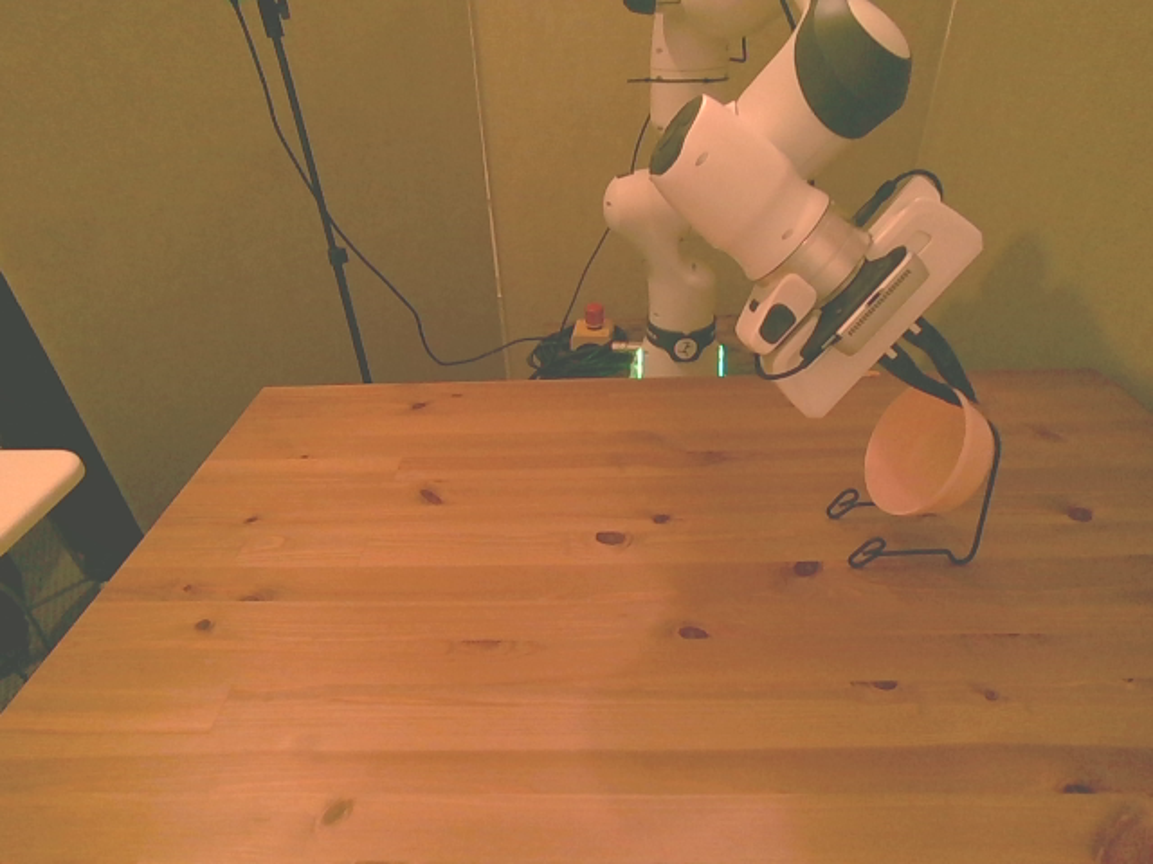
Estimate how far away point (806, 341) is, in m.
0.594
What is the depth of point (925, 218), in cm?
56.3
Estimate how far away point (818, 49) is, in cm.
52.2
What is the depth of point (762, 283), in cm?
58.2
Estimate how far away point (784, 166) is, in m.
0.542
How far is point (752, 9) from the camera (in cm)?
68.6
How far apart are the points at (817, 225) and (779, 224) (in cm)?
2.9
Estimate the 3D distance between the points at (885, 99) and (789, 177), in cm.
8.6
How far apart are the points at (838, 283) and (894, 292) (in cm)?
6.1
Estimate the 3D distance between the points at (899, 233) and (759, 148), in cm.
13.5
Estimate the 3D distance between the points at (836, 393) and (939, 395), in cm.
9.0
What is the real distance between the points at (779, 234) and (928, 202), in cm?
12.4
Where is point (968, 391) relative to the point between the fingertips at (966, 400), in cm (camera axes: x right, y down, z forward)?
-0.6, -0.7, -1.4
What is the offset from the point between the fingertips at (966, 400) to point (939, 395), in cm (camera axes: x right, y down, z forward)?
-3.0, -0.4, -1.2
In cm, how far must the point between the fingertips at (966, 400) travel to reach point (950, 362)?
4.5
